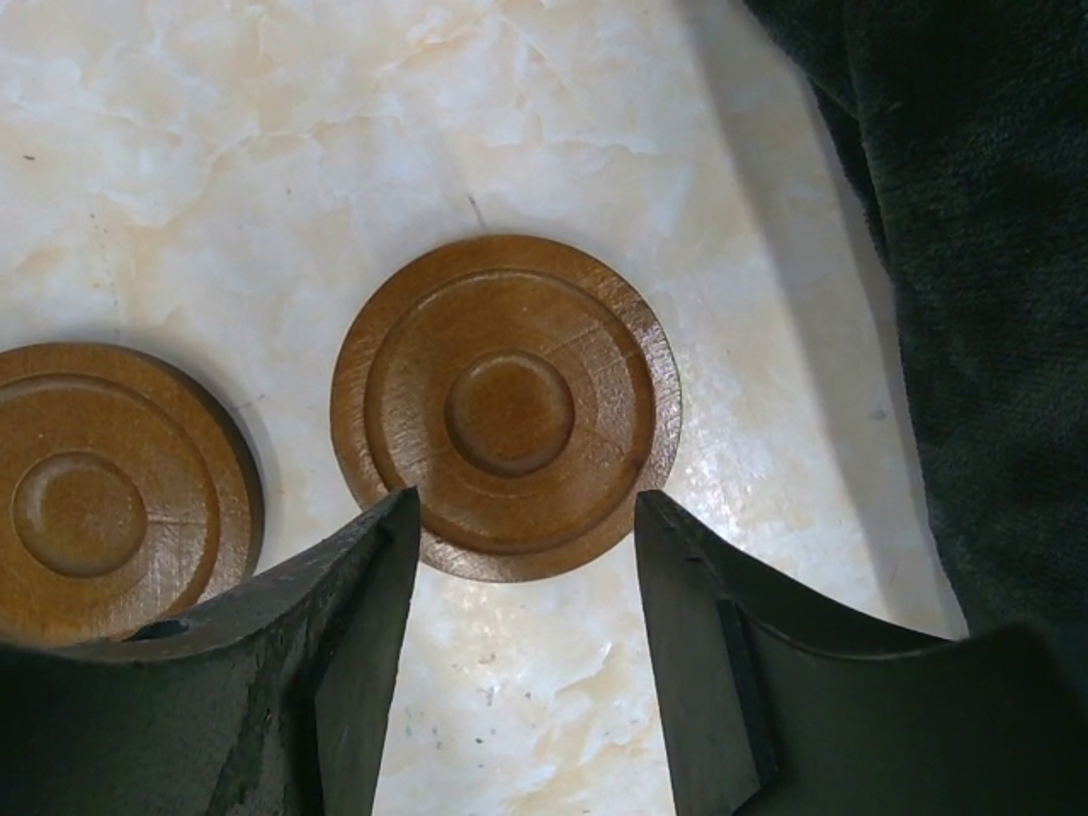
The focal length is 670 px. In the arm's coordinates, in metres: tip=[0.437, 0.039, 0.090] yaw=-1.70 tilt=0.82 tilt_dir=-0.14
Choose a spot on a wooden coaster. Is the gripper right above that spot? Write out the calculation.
Wooden coaster: at (507, 408)
Spot straight below the gripper: (528, 467)
Error right in the picture ≈ -0.007 m
Error up in the picture ≈ 0.018 m
Picture right, in the arm's axes = (cos(yaw), sin(yaw)) = (cos(-1.70), sin(-1.70)) = (-0.129, -0.992)
Picture up, in the arm's axes = (-sin(yaw), cos(yaw)) = (0.992, -0.129)
Move = error right · picture right + error up · picture up = -0.007 · (-0.129, -0.992) + 0.018 · (0.992, -0.129) = (0.019, 0.005) m
Goal = tip + move = (0.437, 0.039) + (0.019, 0.005) = (0.456, 0.044) m
Length of the move = √(0.019² + 0.005²) = 0.01965 m
Lined up (within 0.02 m)? 0.01965 < 0.02, so yes
